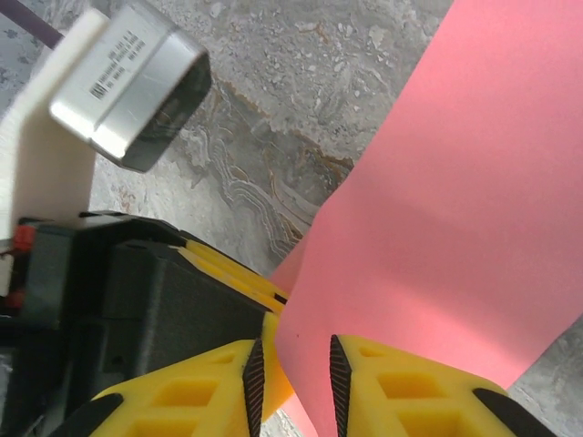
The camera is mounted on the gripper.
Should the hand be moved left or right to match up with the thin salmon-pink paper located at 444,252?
Right
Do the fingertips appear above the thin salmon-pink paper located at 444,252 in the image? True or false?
False
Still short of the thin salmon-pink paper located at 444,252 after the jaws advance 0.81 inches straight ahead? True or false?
True
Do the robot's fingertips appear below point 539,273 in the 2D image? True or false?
True
